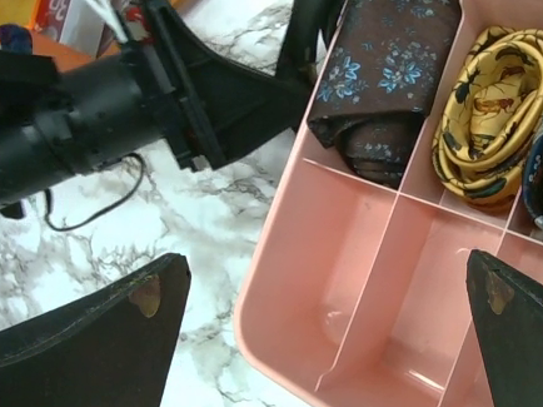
<question>Must the pink tray at column 354, row 317 travel right to line up horizontally with the gripper, which stays where it is? Write 1 for yes and 0 for no.</question>
<answer>0</answer>
<question>Would the fingertips undershoot the level of the pink tray at column 354, row 317 were the gripper moved 1.7 cm forward along its axis? Write 1 for yes and 0 for no.</question>
<answer>1</answer>
